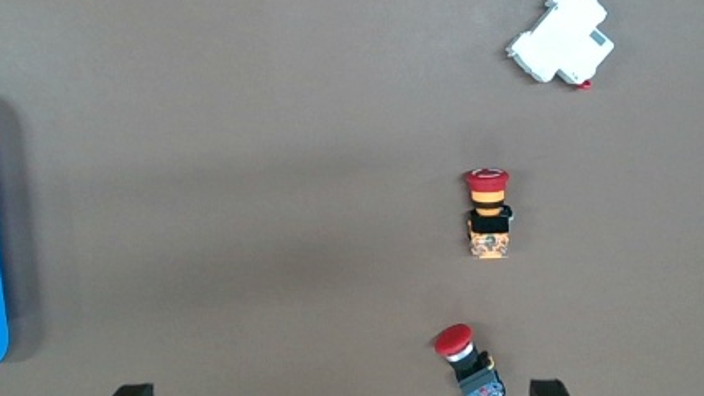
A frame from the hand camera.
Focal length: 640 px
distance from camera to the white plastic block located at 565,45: 53.6 centimeters.
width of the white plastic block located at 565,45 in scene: 8.1 centimeters.
